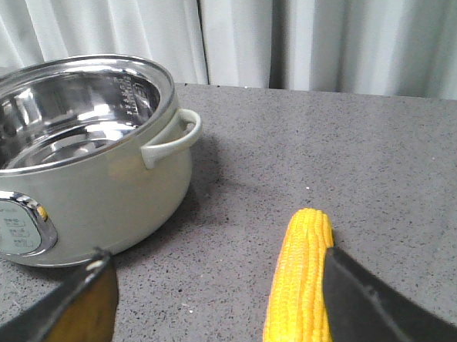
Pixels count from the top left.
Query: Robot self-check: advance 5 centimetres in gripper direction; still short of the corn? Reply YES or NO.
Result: YES
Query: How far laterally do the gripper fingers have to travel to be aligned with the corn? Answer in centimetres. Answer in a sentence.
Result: The TCP must translate sideways to align with the corn, by 5.5 centimetres to the right.
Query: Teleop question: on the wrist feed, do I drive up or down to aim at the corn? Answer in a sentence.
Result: Per the wrist feed, pointing the jaws at the corn needs a move down.
